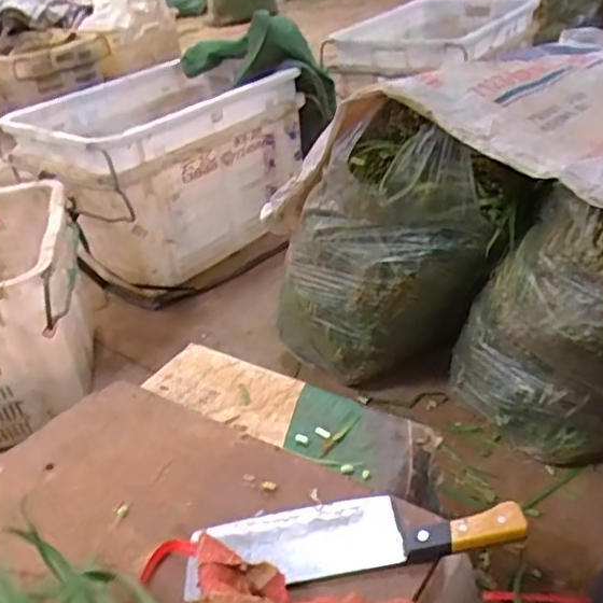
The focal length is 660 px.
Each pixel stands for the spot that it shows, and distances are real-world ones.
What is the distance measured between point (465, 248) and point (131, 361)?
2.607ft

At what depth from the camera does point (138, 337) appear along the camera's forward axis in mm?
1493

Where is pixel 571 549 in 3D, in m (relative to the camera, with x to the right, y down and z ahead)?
(0.378, 0.348, 0.913)

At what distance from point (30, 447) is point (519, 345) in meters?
0.657

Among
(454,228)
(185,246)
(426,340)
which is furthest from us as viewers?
(185,246)

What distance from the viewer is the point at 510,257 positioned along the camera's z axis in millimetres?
962

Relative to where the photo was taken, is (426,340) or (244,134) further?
(244,134)

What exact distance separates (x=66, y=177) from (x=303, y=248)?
2.173ft

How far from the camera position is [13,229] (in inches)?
56.86

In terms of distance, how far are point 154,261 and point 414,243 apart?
74.1 cm

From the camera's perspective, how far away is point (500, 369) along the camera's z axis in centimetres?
102.2

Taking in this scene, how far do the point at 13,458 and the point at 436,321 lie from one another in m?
0.699

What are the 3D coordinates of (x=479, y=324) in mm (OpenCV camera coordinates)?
(282, 37, 1036)

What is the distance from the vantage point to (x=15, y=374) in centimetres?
116.4

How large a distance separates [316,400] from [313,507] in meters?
0.151

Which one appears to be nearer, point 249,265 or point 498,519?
point 498,519

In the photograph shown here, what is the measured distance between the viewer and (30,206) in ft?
4.691

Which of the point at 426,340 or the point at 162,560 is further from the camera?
the point at 426,340

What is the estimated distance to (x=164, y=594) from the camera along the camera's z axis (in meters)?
0.531

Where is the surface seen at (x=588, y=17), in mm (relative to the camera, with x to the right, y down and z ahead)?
(1089, -1077, 2449)

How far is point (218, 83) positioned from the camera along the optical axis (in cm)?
186.4

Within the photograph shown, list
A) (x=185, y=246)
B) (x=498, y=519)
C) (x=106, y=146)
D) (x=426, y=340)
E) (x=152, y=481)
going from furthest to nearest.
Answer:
(x=185, y=246)
(x=106, y=146)
(x=426, y=340)
(x=152, y=481)
(x=498, y=519)

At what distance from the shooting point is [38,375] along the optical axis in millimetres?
1176
